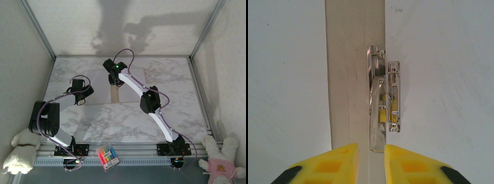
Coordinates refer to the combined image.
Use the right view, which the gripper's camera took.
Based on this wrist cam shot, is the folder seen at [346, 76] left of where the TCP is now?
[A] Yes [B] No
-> A
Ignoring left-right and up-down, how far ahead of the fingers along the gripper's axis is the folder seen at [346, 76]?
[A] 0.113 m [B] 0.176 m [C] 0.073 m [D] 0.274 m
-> C
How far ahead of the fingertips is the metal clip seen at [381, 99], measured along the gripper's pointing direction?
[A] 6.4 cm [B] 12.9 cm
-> A
